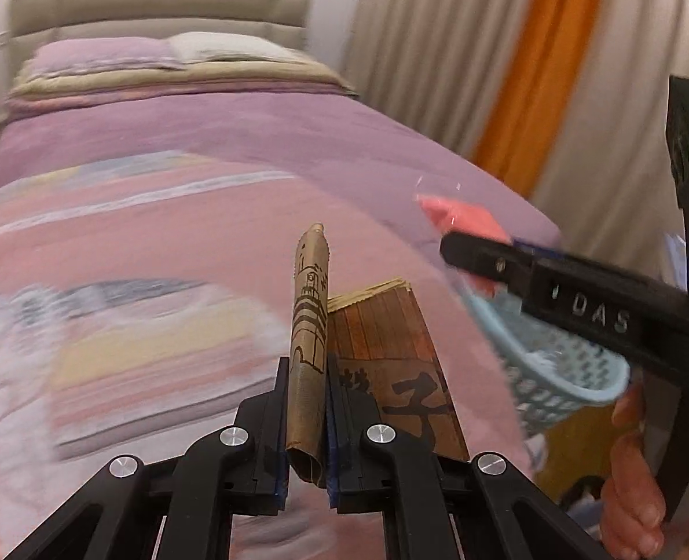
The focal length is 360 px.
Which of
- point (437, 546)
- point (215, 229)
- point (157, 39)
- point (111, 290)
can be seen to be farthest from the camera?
point (157, 39)

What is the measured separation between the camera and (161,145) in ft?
2.677

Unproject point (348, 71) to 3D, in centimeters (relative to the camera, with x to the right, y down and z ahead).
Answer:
(6.5, -160.1, 241.9)

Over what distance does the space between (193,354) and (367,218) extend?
22.6 centimetres

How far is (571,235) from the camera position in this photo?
5.194 ft

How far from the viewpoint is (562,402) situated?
0.300 meters

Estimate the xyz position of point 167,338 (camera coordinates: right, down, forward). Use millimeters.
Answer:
(-109, 37, 200)

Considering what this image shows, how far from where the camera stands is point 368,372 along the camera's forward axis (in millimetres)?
121

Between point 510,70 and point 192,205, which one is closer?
point 192,205

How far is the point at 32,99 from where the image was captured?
0.815 meters

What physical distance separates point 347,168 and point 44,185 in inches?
31.17

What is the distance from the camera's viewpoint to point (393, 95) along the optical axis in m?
2.183

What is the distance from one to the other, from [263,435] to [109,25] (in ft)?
6.896

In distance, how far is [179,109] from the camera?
42.77 inches

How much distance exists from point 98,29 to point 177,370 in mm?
1996

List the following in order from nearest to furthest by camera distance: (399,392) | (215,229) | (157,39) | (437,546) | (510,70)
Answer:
1. (437,546)
2. (399,392)
3. (215,229)
4. (157,39)
5. (510,70)

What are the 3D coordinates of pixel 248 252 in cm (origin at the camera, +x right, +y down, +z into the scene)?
(-7.6, -2.2, 27.7)

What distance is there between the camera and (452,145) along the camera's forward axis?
197.1 cm

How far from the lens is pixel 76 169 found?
301 mm

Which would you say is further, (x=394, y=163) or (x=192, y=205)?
(x=394, y=163)

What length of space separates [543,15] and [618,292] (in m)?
2.036

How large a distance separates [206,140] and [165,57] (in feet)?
2.432

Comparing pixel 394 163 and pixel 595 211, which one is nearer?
pixel 394 163
